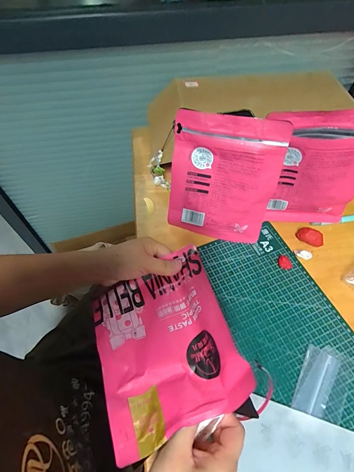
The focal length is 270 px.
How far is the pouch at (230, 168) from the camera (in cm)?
41.6
